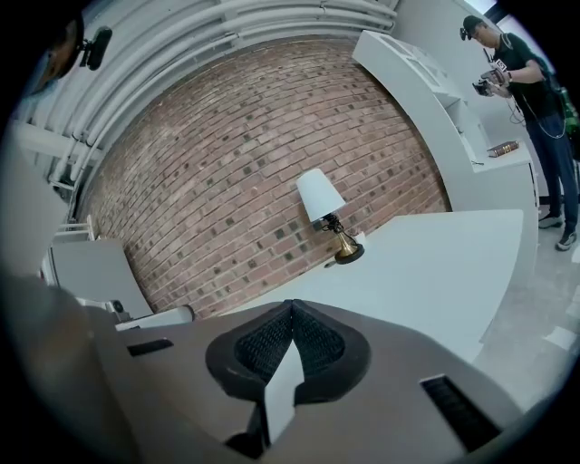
1. Which of the point at (410,207) and the lamp located at (325,213) is the camera farther from?
the point at (410,207)
2. Need depth of the point at (376,135) from the camera.
648mm
3. Which is farther from the spot the photo was taken from, the point at (342,267) or the point at (219,279)?
the point at (219,279)
4. Distance of the point at (297,238) from the lens?
662mm
5. How far into the scene is the point at (352,182), counting from the camera?
658mm
6. Checking: how far is the point at (204,294) from my camera right now?
656mm
7. How far off is the point at (297,238) from the lamp located at (325,213)?
230mm
8. Using depth, how far is the point at (410,207) from the point at (219,279)?
1192mm
